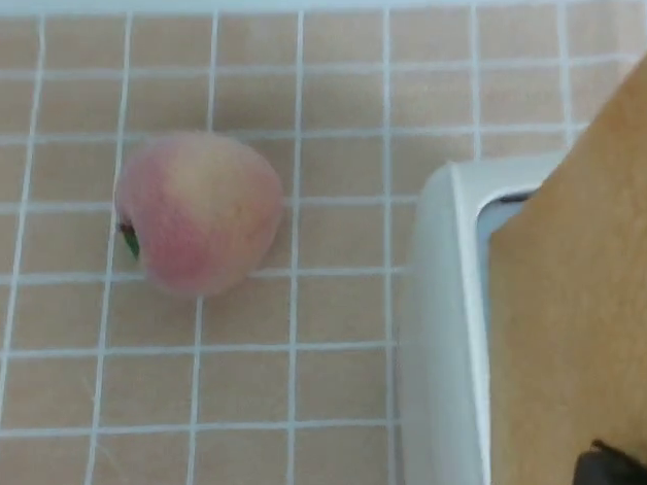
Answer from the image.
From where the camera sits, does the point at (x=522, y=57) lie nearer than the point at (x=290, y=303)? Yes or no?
no

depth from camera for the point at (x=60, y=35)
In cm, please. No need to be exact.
57 centimeters

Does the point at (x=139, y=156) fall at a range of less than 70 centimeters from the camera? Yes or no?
yes

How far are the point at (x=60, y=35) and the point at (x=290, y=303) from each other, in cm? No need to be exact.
22 centimeters

